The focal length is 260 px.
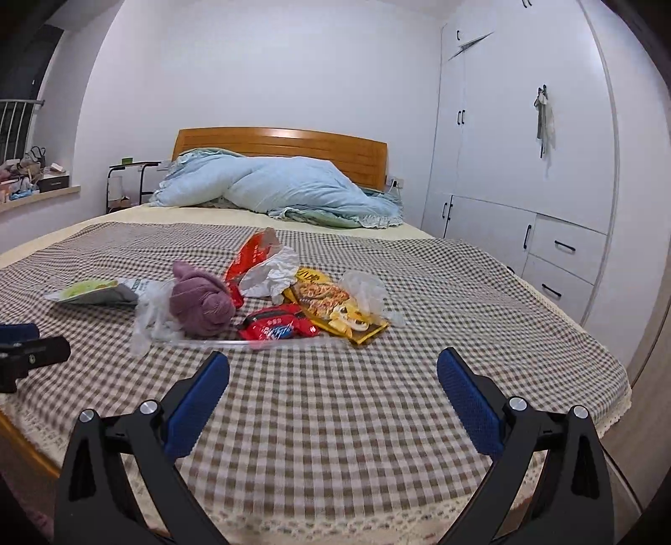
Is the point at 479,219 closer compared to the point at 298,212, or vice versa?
the point at 298,212

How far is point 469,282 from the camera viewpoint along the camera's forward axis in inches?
22.68

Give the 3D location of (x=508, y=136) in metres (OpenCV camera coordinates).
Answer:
(0.991, -0.798, 1.051)

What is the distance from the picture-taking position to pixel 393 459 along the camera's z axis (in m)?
0.155

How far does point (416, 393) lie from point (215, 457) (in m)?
0.190

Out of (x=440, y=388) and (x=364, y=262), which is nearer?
(x=440, y=388)

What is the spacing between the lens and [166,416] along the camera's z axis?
5.8 centimetres

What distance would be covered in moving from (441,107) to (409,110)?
0.984ft

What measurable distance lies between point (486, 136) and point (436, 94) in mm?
959

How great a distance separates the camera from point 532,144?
881mm

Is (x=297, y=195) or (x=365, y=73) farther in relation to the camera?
(x=365, y=73)

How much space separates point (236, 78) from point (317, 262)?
2.098 metres

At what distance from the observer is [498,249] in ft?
4.014

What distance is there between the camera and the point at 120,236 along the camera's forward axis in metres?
0.600

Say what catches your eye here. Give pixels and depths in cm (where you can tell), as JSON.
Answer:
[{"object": "mauve cloth", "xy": [201, 302], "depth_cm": 25.8}, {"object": "rumpled pale blue quilt", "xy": [277, 189], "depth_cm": 115.7}, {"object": "pouch", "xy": [94, 291]}, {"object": "red packet", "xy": [279, 325], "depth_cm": 30.4}]

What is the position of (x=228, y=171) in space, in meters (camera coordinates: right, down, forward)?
(-0.611, -0.615, 1.324)

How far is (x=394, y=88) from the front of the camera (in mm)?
1777

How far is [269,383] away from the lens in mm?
219
